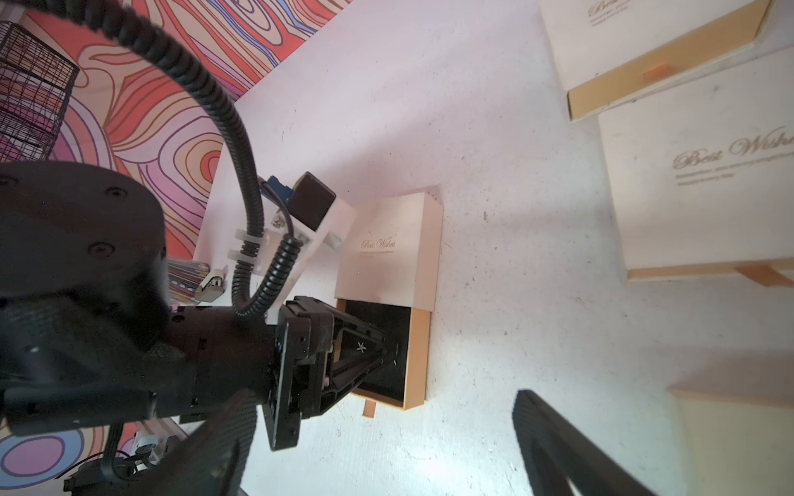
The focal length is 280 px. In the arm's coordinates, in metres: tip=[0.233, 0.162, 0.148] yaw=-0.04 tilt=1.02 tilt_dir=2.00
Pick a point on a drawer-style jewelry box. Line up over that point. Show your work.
Drawer-style jewelry box: at (389, 253)
Where the gripper would land: (504, 389)
Error right in the picture ≈ -0.075 m
Error up in the picture ≈ 0.104 m
Picture right, in the arm's axes = (cos(yaw), sin(yaw)) = (cos(-0.04), sin(-0.04)) = (0.999, -0.040)
Picture up, in the arm's axes = (-sin(yaw), cos(yaw)) = (0.040, 0.999)
Move = error right × picture right + error up × picture up = -0.075 × (0.999, -0.040) + 0.104 × (0.040, 0.999) = (-0.071, 0.107) m
New position = tip + move = (0.233, 0.162) + (-0.071, 0.107) = (0.162, 0.269) m
Distance to move = √((-0.071)² + 0.107²) = 0.128 m
Already lined up (within 0.02 m)? 0.128 ≥ 0.02, so no
